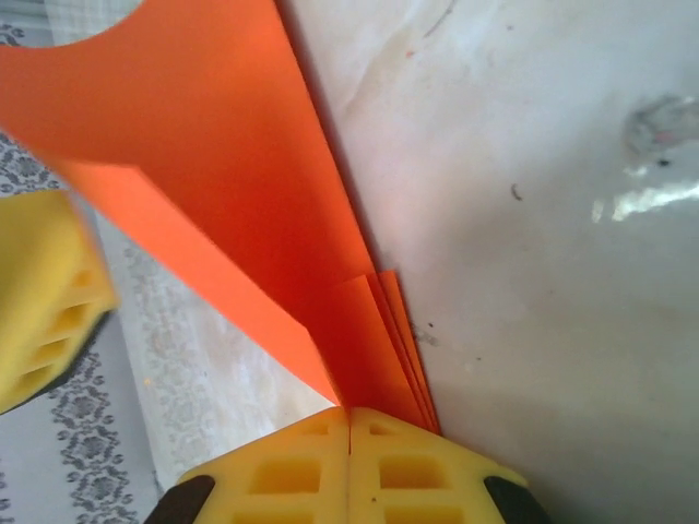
Question: What is the distance between the camera and pixel column 113, row 334?
Answer: 61.6cm

Question: Camera distance of pixel column 441, row 100?
Answer: 6.7cm

Question: farther from camera: pixel column 93, row 331 or pixel column 104, row 476?
Answer: pixel column 104, row 476

Question: Between pixel column 104, row 476 and pixel column 441, row 100, what's the distance?
Answer: 71.8cm

Question: Can you measure pixel column 93, row 331 to pixel column 113, row 334?
Answer: 58.6cm

Question: Depth estimate for pixel column 328, row 39, please.
Answer: 8.8cm

Question: Give me the range from the camera to pixel column 386, row 371.
Answer: 8.5cm

